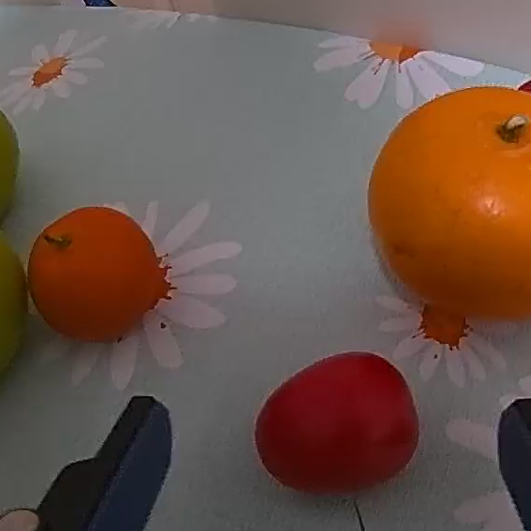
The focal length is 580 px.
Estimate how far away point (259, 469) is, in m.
0.13
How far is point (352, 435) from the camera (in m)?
0.11
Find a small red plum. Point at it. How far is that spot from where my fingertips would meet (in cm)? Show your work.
Where the fingertips would meet: at (335, 421), depth ~ 12.9 cm
Small red plum: at (337, 422), depth ~ 11.2 cm
Ahead = object depth - fingertip depth = 11.2 - 12.9 = -1.7 cm
Right of the fingertips ~ 0.0 cm
Down from the fingertips ~ -0.5 cm
Straight-line distance = sqrt(ahead**2 + right**2 + down**2) = sqrt((-1.7)**2 + 0.0**2 + (-0.5)**2) = 1.8 cm
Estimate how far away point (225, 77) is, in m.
0.21
